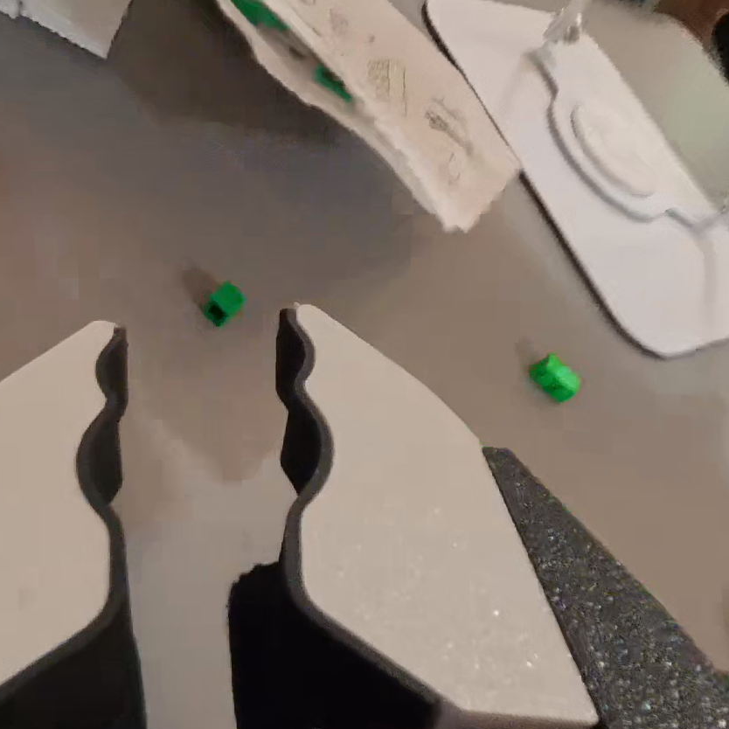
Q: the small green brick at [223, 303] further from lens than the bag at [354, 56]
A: Nope
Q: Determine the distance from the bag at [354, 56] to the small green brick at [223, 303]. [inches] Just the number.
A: 3.7
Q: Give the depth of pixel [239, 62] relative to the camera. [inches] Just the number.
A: 10.9
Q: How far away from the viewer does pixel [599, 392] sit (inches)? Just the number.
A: 12.5
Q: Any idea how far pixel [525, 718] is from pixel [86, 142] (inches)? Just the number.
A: 8.0
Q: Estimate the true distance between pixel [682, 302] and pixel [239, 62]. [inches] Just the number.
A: 9.8
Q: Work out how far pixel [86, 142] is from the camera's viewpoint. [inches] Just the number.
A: 8.2
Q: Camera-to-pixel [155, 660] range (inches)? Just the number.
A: 6.0
